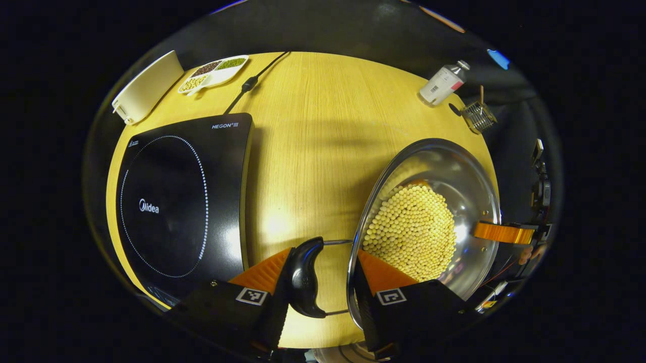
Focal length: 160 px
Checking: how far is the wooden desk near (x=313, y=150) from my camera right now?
Depth: 206 millimeters.

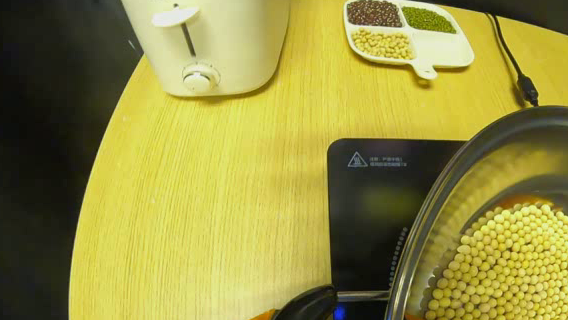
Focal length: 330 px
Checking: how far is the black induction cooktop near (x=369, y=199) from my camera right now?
Depth: 223 millimeters.

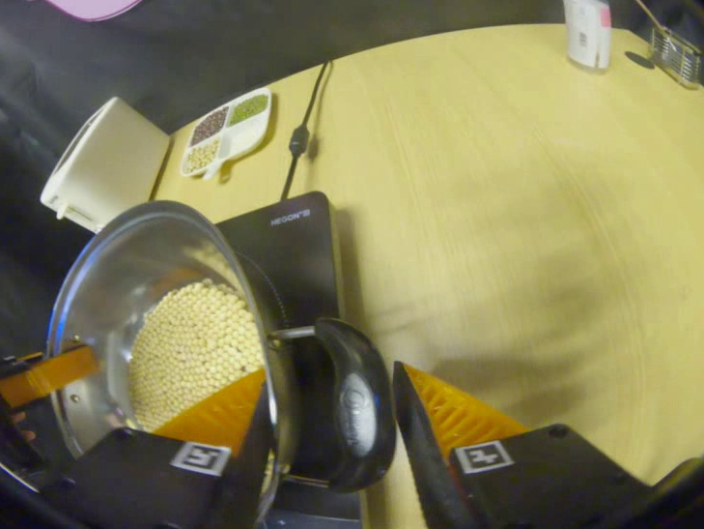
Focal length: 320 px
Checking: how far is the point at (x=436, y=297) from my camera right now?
Depth: 231 millimeters.

